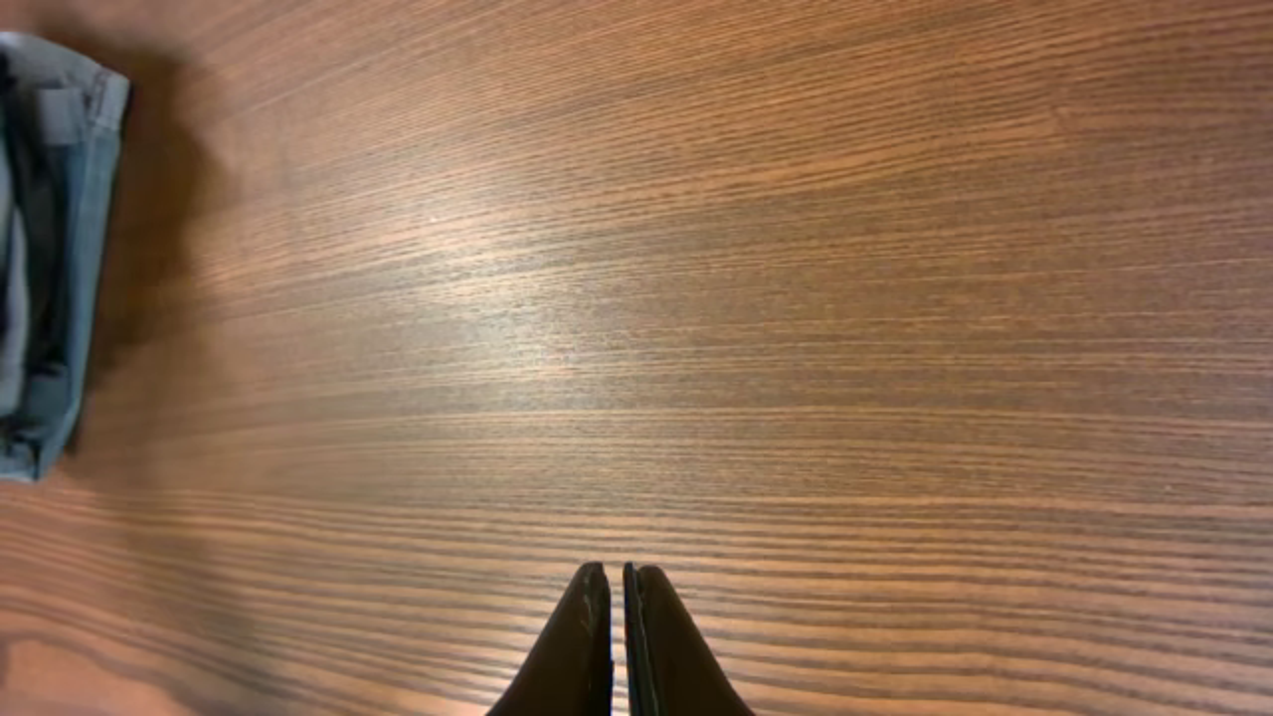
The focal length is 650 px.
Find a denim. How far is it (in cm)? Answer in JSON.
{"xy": [68, 96], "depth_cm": 39.2}
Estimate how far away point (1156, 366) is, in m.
0.206
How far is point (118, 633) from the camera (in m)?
0.421
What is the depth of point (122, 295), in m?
0.416
